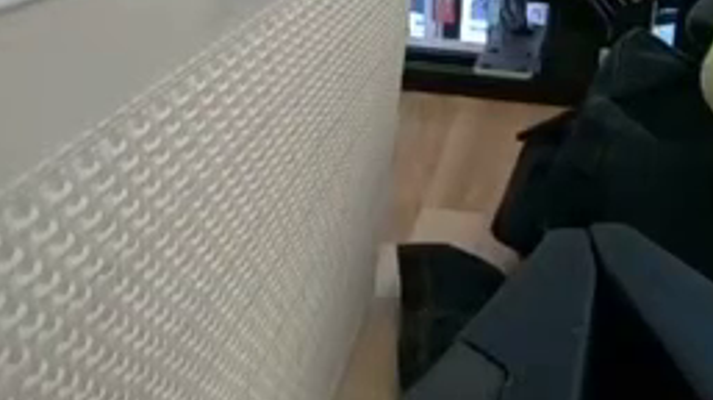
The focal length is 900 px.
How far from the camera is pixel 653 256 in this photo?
9.0 cm

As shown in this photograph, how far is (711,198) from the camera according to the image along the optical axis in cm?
32.9

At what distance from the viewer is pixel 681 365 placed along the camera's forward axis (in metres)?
0.066

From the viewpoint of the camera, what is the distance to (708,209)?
32.7 centimetres

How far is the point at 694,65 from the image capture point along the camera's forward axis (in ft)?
1.360

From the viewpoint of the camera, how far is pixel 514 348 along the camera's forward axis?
7.2 cm

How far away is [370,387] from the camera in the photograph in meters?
0.372

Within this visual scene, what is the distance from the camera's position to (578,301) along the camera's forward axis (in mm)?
79

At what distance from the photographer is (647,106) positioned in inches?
15.00
